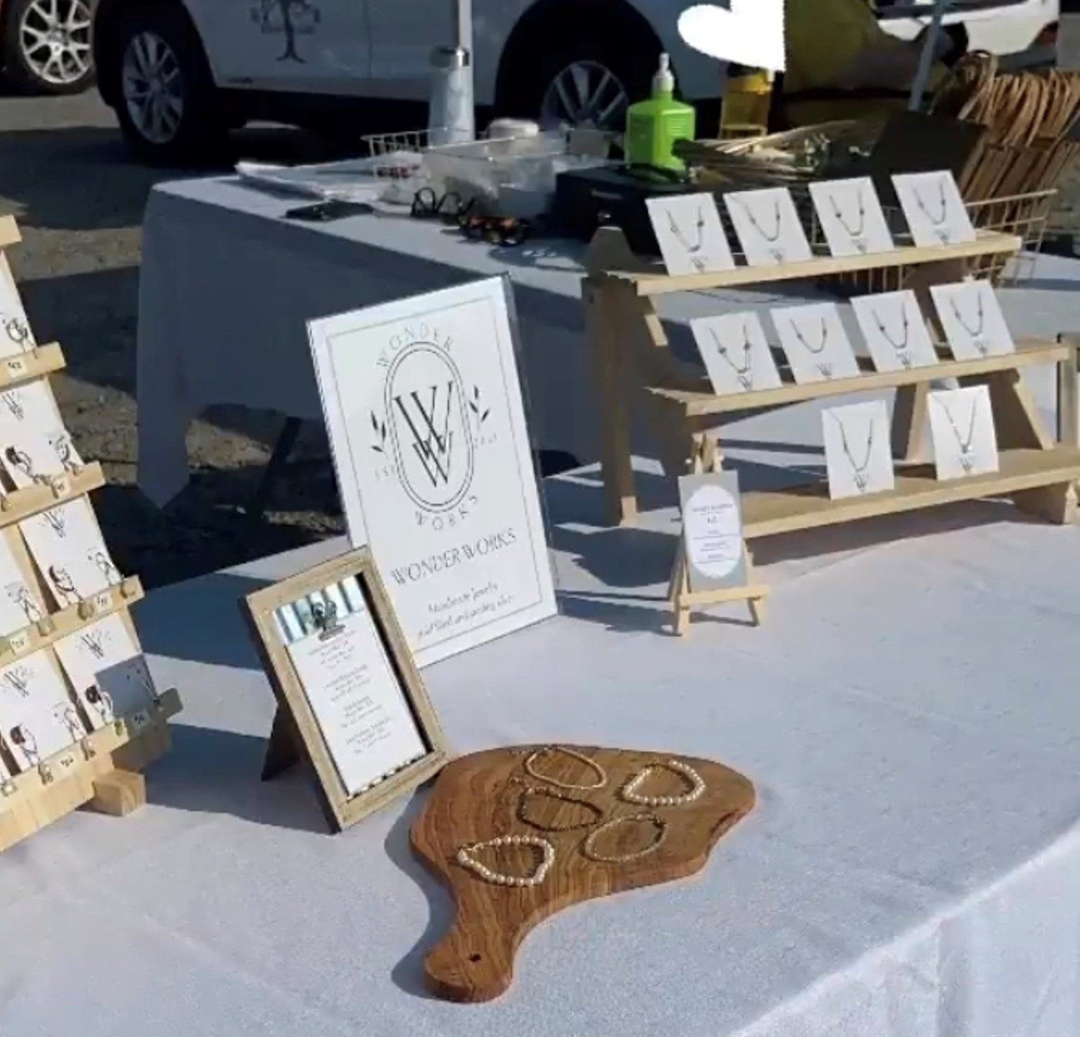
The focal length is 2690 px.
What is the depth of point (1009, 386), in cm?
263.7
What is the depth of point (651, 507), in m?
2.723
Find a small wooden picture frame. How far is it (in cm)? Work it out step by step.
Pixel: (345, 716)
Edges: (306, 571), (381, 804)
Span in pixels = sqrt((381 - 306)^2 + (804 - 571)^2) = 245 px
True span: about 18.4 cm
Depth = focal length * true span / span in pixels = 2690 * 18.4 / 245 = 202.0 cm
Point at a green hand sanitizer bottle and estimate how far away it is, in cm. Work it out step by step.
Pixel: (659, 123)
Edges: (650, 165), (670, 58)
Span in pixels = sqrt((670 - 650)^2 + (165 - 58)^2) = 109 px
True span: about 15.1 cm
Depth = focal length * true span / span in pixels = 2690 * 15.1 / 109 = 372.7 cm
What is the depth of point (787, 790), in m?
2.053
